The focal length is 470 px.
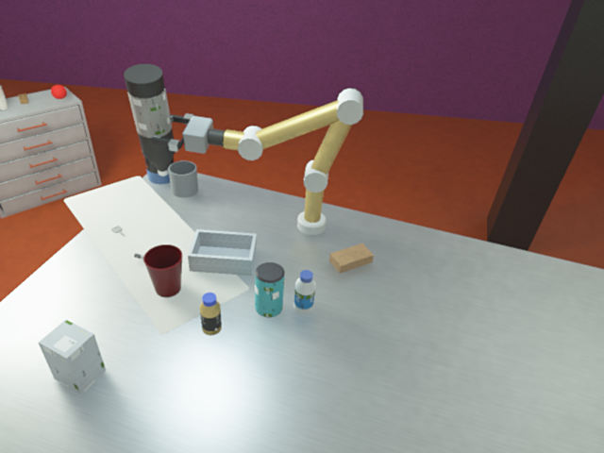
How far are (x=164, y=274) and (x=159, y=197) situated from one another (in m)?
0.445

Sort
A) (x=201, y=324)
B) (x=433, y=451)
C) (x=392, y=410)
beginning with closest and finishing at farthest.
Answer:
1. (x=433, y=451)
2. (x=392, y=410)
3. (x=201, y=324)

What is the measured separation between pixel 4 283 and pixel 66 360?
1803mm

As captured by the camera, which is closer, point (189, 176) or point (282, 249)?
point (282, 249)

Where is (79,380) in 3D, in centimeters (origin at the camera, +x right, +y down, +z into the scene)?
(-42.4, 29.4, 88.9)

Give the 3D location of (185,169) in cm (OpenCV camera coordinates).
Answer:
(-36.8, -18.0, 147.3)

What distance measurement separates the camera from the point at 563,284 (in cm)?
124.7

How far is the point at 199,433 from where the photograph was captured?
86.4 centimetres

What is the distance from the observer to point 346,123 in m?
1.121

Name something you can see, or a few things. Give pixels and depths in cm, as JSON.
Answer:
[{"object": "cup", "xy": [168, 276], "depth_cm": 106.7}, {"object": "bottle", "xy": [210, 314], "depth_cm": 99.8}, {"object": "box", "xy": [351, 258], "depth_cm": 123.3}]

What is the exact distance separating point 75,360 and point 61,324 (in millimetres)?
82

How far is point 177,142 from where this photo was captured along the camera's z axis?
1169 millimetres

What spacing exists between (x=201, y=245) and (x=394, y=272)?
1.725 feet

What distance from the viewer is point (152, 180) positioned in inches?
58.66

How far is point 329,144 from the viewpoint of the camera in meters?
1.173

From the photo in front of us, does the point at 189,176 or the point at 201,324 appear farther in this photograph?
the point at 189,176

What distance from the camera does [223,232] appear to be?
123.9 centimetres

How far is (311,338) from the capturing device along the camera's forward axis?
1053 millimetres
